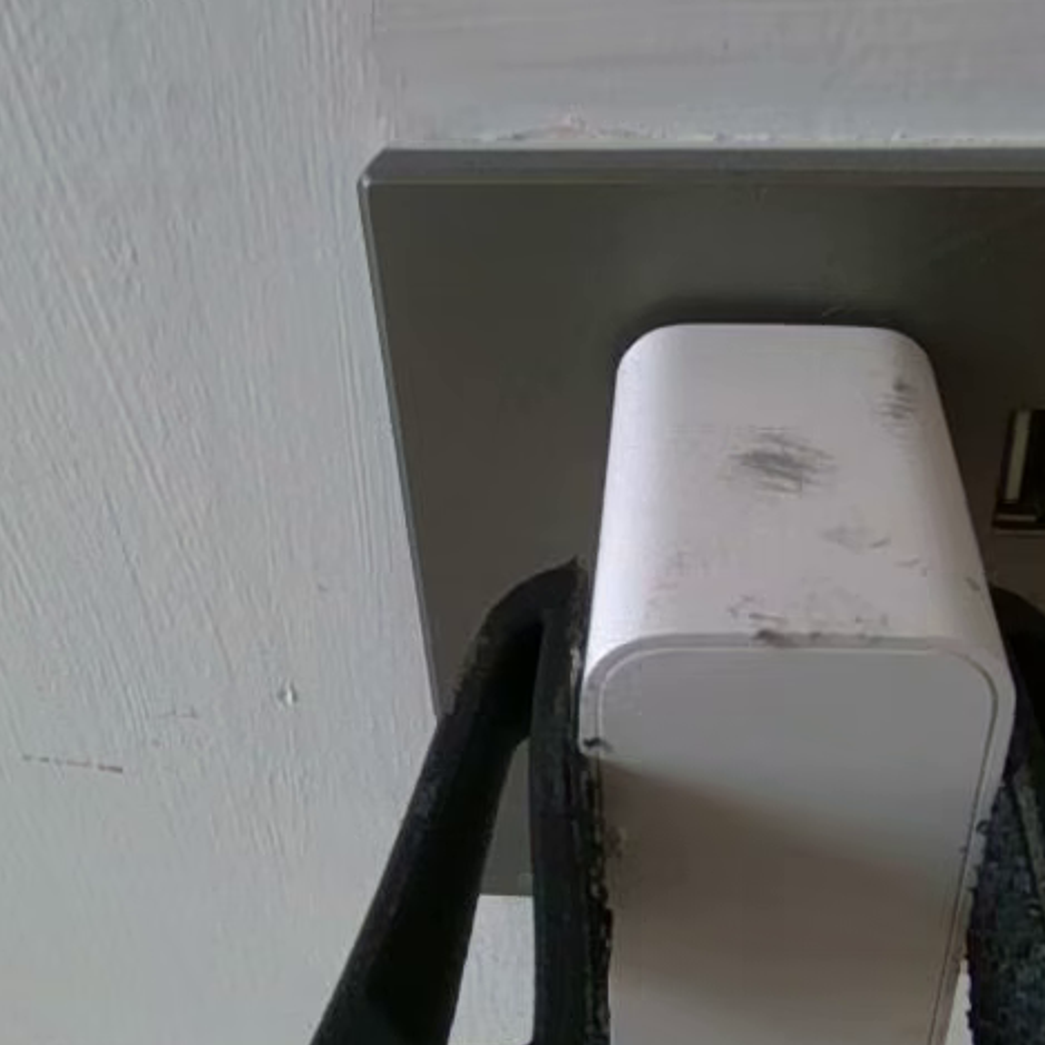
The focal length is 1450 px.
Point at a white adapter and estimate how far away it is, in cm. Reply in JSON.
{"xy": [794, 658], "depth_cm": 9.6}
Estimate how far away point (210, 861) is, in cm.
18.2
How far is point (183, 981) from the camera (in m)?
0.198
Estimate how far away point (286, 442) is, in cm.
14.3
